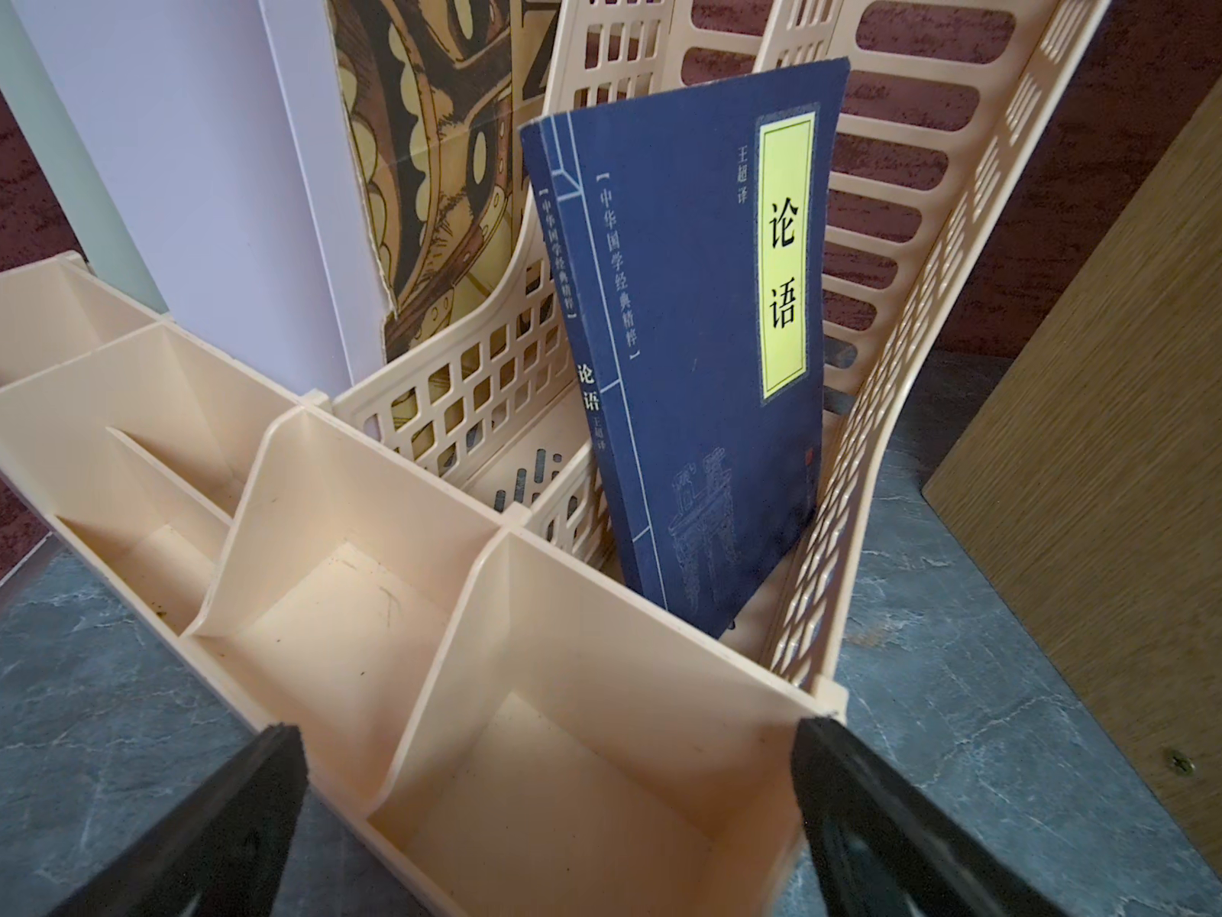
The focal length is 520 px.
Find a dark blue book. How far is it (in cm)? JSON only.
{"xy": [680, 183], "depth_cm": 15.5}
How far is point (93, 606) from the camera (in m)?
0.213
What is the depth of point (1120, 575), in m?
0.196
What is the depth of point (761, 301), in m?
0.194
